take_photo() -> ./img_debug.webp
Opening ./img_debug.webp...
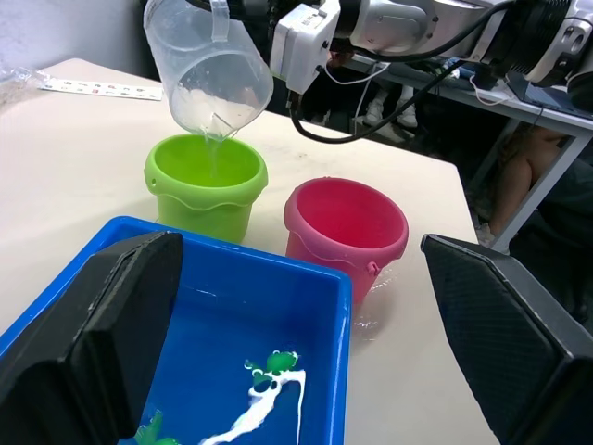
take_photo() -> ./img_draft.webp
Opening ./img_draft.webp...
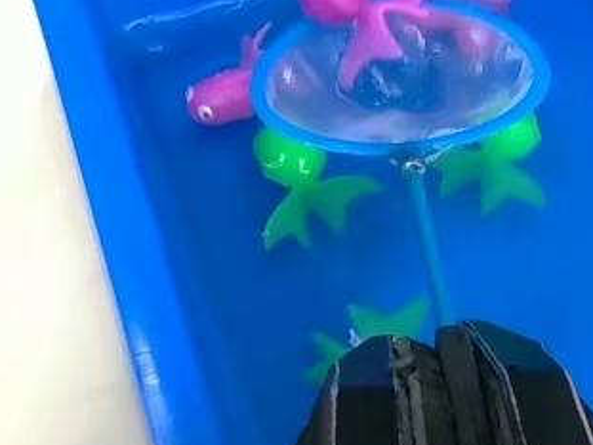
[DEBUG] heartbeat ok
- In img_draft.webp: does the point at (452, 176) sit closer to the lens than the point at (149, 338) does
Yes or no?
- No
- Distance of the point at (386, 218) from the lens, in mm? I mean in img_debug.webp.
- Roughly 356mm from the viewpoint.
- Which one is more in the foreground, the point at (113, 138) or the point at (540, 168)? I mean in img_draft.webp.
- The point at (113, 138) is closest.
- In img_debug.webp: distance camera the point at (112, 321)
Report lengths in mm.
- Estimated at 58mm.
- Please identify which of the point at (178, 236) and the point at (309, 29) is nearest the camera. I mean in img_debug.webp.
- The closer one is the point at (178, 236).
